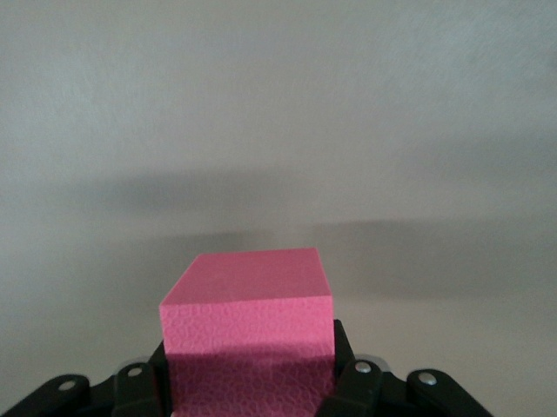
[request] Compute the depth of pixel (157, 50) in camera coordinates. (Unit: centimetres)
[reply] I'd say 23.9 cm.
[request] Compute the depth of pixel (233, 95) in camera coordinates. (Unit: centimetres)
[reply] I'd say 24.1 cm.
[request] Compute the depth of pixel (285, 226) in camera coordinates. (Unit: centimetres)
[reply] I'd say 26.3 cm.
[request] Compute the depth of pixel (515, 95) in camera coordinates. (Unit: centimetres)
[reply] I'd say 22.4 cm.
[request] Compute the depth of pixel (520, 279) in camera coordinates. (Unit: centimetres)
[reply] I'd say 25.5 cm.
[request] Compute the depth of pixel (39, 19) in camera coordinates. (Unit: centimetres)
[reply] I'd say 24.2 cm.
